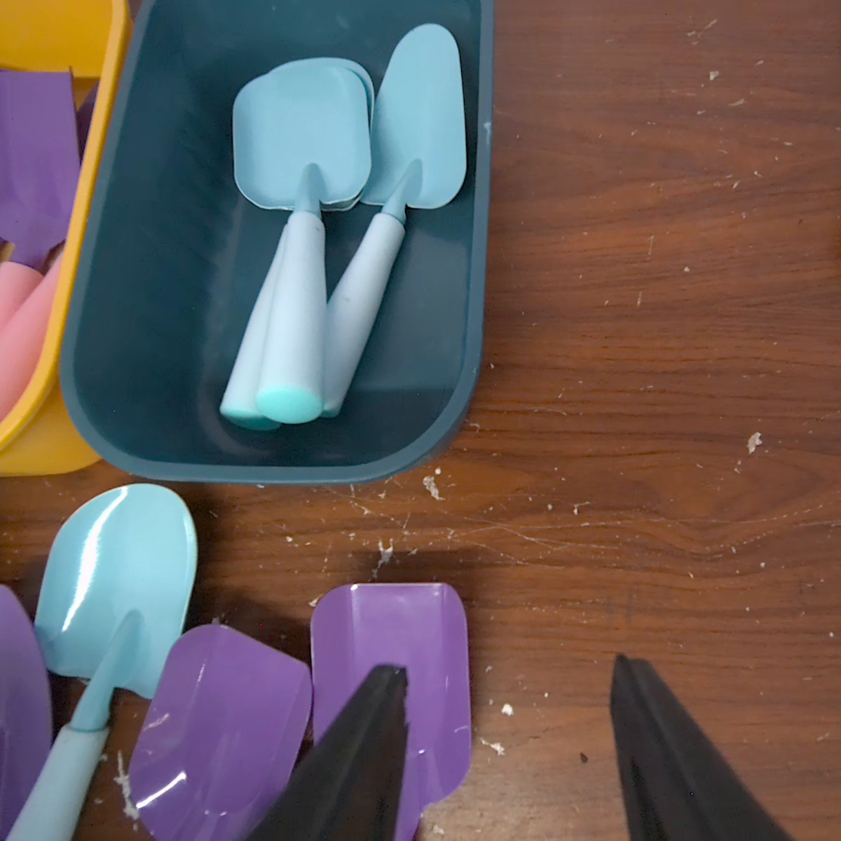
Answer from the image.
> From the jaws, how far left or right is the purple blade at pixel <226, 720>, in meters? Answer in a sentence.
I need to move sideways to line up with the purple blade at pixel <226, 720>, and the move is 0.118m left.
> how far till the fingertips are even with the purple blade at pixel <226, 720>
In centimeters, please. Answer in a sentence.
Depth-wise, along the approach, the purple blade at pixel <226, 720> lies in front of the fingers by 6.5cm.
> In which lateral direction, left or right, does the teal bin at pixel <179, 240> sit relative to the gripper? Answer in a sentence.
To line up with the teal bin at pixel <179, 240>, the gripper must shift left.
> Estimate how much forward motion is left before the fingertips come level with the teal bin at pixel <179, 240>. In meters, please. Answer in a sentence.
The approach-axis offset between the TCP and the teal bin at pixel <179, 240> is 0.185m.
